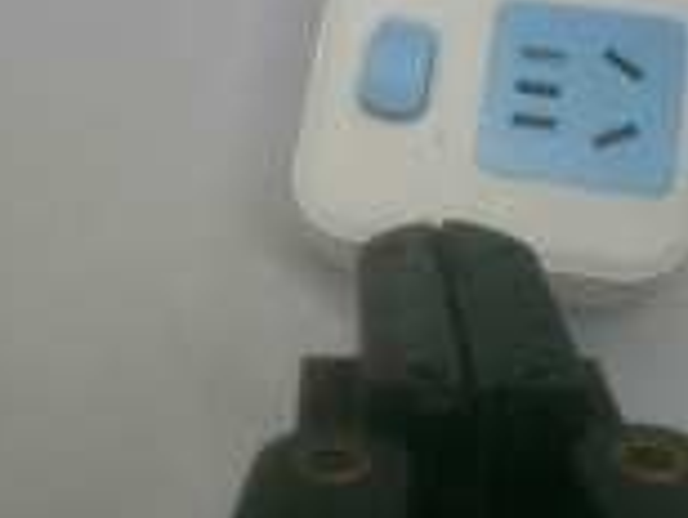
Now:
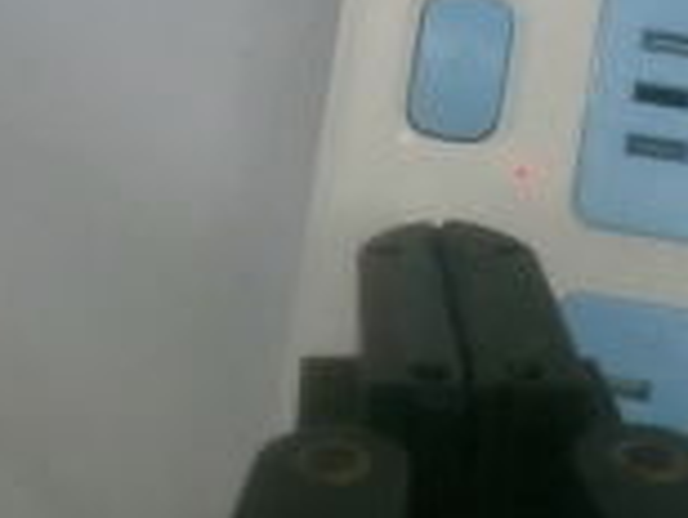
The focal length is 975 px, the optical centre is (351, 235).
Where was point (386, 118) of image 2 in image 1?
out of view
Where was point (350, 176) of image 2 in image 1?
out of view
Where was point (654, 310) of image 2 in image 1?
[564, 9]
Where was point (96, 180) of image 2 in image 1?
[177, 4]
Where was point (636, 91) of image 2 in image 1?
out of view
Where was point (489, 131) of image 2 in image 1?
out of view
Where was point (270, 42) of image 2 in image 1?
out of view
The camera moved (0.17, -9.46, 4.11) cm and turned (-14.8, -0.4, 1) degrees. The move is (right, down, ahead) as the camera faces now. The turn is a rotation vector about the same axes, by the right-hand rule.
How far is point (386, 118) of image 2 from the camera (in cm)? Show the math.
Match in image 1: out of view, so can't triangulate
Estimated depth ≈ 12.2 cm
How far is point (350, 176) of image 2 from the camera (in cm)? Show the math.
Match in image 1: out of view, so can't triangulate
Estimated depth ≈ 12.2 cm
